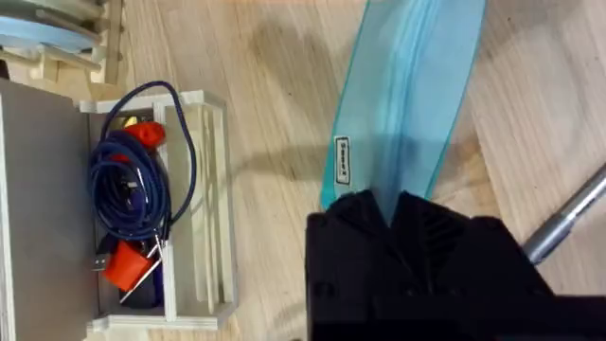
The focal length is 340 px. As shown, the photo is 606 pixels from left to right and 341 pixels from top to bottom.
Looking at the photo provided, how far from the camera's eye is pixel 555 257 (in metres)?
0.251

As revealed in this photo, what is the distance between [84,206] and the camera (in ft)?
0.881

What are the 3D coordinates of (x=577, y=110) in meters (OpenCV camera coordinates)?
(0.198, -0.046, 0.247)

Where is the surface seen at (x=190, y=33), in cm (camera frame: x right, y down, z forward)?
(-9.8, -12.5, 30.8)

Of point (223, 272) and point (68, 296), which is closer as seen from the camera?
point (68, 296)

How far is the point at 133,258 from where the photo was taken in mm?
275

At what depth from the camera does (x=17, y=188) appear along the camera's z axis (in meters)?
0.214

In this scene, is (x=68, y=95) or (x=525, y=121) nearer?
(x=525, y=121)

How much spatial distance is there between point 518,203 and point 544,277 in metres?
0.057

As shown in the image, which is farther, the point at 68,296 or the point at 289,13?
the point at 289,13

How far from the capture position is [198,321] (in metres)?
0.263

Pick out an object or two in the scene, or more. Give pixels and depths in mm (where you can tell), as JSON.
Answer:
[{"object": "silver pen", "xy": [568, 217], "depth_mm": 241}, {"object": "coiled blue cable", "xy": [133, 189]}, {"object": "wooden tray", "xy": [189, 218]}]

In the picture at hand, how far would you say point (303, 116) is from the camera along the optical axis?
0.288m

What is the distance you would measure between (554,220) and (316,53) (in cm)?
21.7

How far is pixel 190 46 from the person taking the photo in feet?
1.010

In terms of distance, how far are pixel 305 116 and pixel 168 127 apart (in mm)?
109

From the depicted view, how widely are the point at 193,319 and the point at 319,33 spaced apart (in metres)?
0.248

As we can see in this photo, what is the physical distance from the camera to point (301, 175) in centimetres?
28.8
